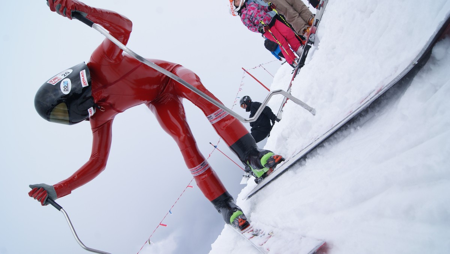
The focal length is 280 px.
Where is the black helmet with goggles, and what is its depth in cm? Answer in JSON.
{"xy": [66, 96], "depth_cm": 156.0}
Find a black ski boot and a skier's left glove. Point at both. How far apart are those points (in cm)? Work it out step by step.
Black ski boot: pixel (231, 211), depth ≈ 174.9 cm
Skier's left glove: pixel (42, 192), depth ≈ 160.3 cm
Difference in the image plane ≈ 109.1 cm
Depth difference = 174.9 - 160.3 = 14.6 cm
Distance = √(difference in the image plane² + depth difference²) = √(109.1² + 14.6²) = 110.1 cm
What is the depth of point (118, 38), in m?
1.588
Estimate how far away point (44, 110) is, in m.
1.563
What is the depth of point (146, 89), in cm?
182.3
